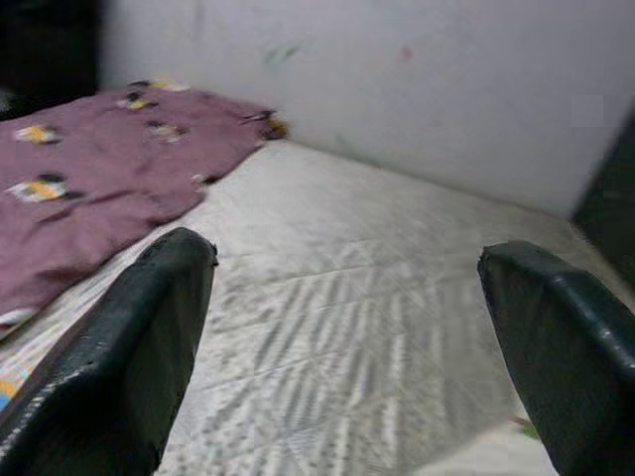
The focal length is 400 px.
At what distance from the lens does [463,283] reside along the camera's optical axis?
0.883m

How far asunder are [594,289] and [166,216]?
86.0 centimetres

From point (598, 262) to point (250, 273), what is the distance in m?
0.973

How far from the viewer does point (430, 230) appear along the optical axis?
1071 mm

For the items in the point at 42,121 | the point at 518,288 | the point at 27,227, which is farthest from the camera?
the point at 42,121

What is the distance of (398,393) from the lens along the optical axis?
588 mm

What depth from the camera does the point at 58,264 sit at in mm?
616

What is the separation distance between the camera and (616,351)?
0.195 ft

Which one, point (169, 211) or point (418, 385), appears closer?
point (418, 385)

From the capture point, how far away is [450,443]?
21.02 inches

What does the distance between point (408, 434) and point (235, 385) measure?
237 millimetres

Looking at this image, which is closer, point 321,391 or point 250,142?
point 321,391

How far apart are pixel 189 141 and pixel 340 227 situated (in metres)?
0.556

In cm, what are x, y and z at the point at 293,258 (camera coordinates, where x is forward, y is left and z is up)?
(82.7, 4.5, -4.7)

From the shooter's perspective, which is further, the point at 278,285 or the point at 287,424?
the point at 278,285

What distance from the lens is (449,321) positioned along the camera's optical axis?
75.7 centimetres

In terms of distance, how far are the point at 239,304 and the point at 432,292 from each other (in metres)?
0.394

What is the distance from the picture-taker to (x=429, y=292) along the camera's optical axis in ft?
2.710

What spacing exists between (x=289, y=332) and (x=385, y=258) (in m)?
0.338

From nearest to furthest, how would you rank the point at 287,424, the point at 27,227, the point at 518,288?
the point at 518,288
the point at 287,424
the point at 27,227

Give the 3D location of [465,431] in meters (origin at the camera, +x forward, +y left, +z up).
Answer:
(0.556, -0.207, -0.270)

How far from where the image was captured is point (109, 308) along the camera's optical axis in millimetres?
63

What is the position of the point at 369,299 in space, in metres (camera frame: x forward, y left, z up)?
(0.762, -0.102, -0.121)
